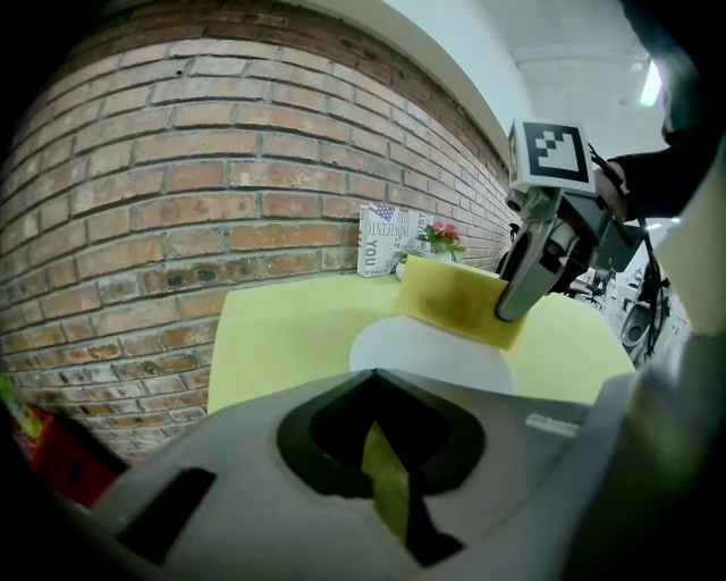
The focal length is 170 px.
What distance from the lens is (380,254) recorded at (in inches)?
16.06

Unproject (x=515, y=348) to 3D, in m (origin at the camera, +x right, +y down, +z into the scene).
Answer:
(0.193, 0.078, 0.174)

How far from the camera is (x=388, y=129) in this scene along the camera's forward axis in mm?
356

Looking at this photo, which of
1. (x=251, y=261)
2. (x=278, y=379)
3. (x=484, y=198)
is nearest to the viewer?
(x=278, y=379)

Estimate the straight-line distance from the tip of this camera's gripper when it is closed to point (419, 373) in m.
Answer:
0.06

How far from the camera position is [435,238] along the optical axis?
402mm

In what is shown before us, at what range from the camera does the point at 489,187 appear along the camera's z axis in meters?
0.80

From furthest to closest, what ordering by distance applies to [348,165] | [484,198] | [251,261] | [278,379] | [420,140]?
[484,198], [420,140], [348,165], [251,261], [278,379]

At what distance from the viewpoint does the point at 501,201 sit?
3.236 ft

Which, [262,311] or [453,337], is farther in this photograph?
[262,311]

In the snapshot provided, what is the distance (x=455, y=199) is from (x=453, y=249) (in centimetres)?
39.4

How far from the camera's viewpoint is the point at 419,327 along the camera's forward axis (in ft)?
0.67

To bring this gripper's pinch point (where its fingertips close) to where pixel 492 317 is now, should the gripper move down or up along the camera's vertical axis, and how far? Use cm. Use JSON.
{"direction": "up", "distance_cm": 2.3}

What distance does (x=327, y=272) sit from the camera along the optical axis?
15.50 inches

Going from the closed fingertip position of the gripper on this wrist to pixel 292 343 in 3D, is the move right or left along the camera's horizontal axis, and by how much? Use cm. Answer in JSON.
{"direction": "left", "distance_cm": 8.9}

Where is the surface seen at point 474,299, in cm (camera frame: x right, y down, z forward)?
(11.5, 1.1, 16.5)

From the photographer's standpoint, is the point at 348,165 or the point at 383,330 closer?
the point at 383,330

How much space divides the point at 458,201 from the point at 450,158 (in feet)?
0.60

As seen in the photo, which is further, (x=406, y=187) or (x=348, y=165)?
(x=406, y=187)

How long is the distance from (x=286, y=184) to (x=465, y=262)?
0.88 m

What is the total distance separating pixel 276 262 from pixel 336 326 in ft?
0.68

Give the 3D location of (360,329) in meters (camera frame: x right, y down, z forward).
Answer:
(-0.008, 0.050, 0.207)

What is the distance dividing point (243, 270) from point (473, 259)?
105.2 centimetres

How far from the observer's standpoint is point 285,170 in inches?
10.67

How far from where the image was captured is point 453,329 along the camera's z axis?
0.18m

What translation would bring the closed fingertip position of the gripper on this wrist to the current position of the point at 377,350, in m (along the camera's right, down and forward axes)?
(0.002, 0.007, 0.052)

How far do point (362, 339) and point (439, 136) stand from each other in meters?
0.71
